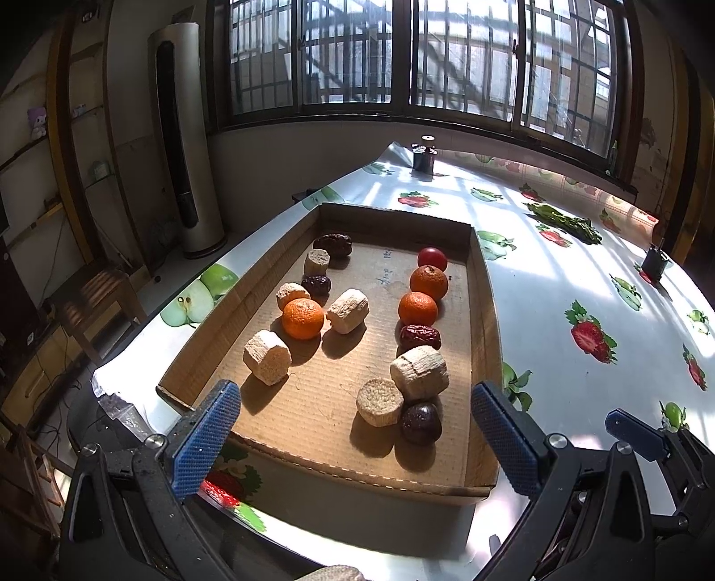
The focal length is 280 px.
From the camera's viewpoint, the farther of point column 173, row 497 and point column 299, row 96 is point column 299, row 96.
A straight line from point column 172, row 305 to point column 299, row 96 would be 1658 millimeters long.
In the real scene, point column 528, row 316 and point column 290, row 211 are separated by 323 millimeters, point to point.
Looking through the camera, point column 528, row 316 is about 241 millimeters away.
